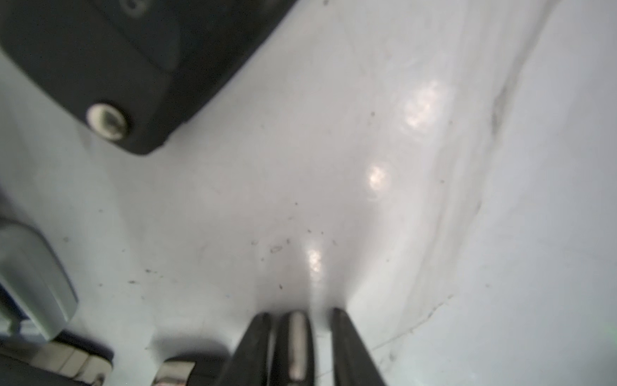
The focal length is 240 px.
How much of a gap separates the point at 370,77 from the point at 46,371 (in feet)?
0.467

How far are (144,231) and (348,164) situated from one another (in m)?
0.066

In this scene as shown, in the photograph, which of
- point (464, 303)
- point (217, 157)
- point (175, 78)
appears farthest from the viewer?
point (464, 303)

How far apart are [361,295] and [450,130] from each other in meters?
0.059

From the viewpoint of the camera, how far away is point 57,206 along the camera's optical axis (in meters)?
0.069

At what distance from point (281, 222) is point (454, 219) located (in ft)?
0.173

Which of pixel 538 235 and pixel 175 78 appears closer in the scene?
pixel 175 78

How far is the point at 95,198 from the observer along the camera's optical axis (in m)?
0.068

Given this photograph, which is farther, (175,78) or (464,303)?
(464,303)

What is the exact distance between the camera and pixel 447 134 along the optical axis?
0.202ft

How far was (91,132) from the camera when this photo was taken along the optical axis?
5.9cm

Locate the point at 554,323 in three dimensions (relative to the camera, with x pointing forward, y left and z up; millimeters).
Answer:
(96, -96, -48)

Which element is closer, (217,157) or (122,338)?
(217,157)

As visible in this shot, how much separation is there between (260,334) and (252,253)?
0.025 meters

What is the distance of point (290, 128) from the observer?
6.0 centimetres

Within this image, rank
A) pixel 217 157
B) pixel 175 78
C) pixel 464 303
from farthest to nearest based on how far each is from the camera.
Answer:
pixel 464 303
pixel 217 157
pixel 175 78

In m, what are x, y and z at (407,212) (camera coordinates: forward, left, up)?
(0.072, -0.029, -0.005)

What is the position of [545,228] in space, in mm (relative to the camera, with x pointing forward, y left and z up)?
(75, -73, -10)

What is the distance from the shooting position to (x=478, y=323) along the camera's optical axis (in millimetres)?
96

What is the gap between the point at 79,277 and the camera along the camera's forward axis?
8.2 cm

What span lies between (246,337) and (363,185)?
0.059 meters

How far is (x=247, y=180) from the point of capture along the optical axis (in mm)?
66

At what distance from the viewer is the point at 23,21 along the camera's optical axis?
3.5cm
